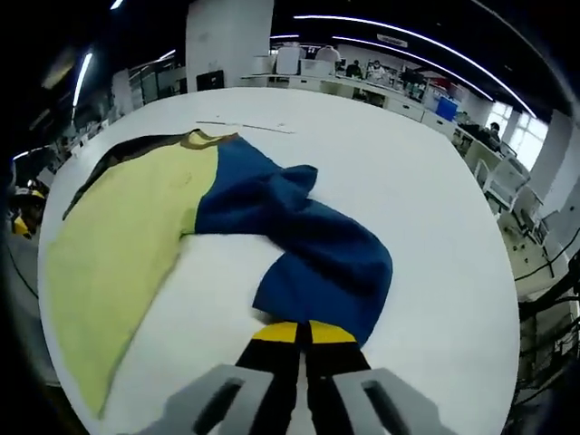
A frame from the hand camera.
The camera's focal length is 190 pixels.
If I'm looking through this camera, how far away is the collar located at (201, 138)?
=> 30 cm.
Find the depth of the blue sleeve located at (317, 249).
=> 15 cm.
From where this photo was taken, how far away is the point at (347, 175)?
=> 25 cm.
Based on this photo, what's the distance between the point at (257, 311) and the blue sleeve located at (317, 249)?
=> 7 cm.
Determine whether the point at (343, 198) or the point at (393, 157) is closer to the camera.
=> The point at (343, 198).
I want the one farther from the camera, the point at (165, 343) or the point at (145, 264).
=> The point at (145, 264).
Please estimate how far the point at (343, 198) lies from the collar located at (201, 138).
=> 29 cm.
